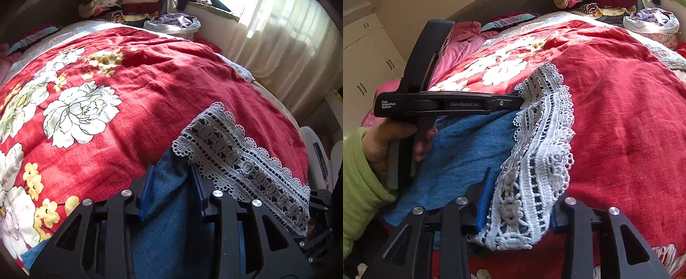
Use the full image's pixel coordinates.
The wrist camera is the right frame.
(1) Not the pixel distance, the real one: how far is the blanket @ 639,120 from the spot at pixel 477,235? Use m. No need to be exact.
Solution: 0.15 metres
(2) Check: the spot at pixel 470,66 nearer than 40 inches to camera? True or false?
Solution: True
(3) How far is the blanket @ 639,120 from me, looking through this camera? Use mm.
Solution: 99 millimetres
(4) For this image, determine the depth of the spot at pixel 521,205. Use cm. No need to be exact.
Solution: 7 centimetres
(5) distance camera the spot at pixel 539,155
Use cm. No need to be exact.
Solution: 9 centimetres
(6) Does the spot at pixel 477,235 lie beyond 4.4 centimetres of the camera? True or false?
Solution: True
